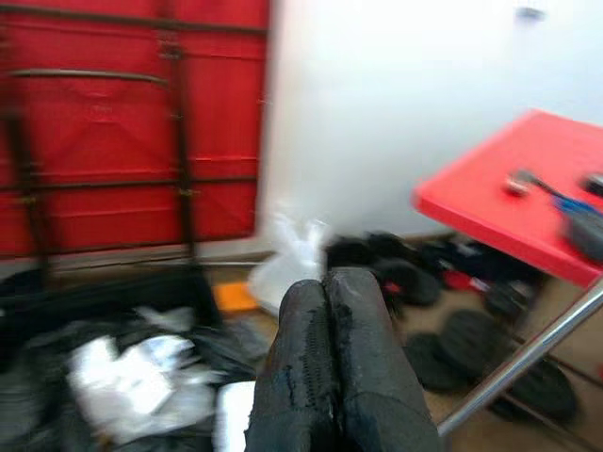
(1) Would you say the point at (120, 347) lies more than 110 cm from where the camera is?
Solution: nope
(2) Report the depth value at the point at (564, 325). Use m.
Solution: Roughly 0.483 m from the viewpoint.
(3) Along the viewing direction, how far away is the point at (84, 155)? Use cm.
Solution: Close to 97.2 cm.
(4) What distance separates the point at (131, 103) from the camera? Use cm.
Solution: That's 94.2 cm.
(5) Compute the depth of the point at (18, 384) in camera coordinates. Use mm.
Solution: 743 mm, roughly.
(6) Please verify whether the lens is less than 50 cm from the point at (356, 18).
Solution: nope
